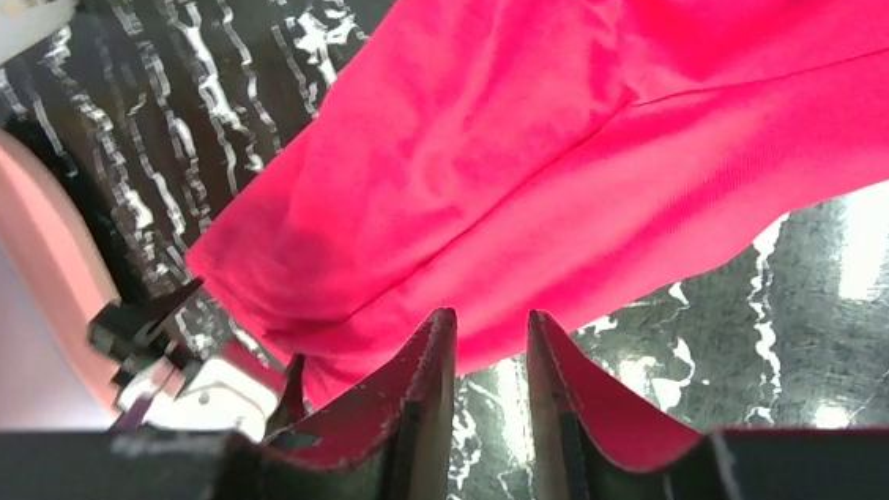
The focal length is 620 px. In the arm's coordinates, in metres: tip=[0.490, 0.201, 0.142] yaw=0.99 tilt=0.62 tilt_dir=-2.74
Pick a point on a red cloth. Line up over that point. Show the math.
Red cloth: at (648, 55)
Spot straight below the gripper: (639, 162)
Gap right in the image ≈ -0.002 m
Gap up in the image ≈ 0.038 m
Image right, in the arm's axes = (cos(yaw), sin(yaw)) = (cos(0.99), sin(0.99)) = (0.549, 0.836)
Image up, in the arm's axes = (-sin(yaw), cos(yaw)) = (-0.836, 0.549)
Move = gap right × image right + gap up × image up = -0.002 × (0.549, 0.836) + 0.038 × (-0.836, 0.549) = (-0.033, 0.019) m
New position = tip + move = (0.490, 0.201) + (-0.033, 0.019) = (0.457, 0.220) m
Distance to move = √((-0.033)² + 0.019²) = 0.038 m
Lined up before moving (within 0.02 m)? 0.038 ≥ 0.02, so no
